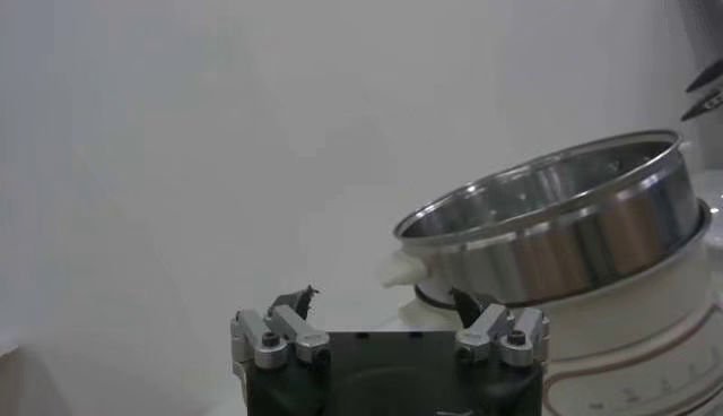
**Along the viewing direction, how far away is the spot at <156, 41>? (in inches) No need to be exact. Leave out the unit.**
24

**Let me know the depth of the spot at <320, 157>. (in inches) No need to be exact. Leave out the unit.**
27

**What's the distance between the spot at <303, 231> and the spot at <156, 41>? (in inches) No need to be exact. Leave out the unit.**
16

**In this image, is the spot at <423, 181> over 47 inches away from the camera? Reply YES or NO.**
NO

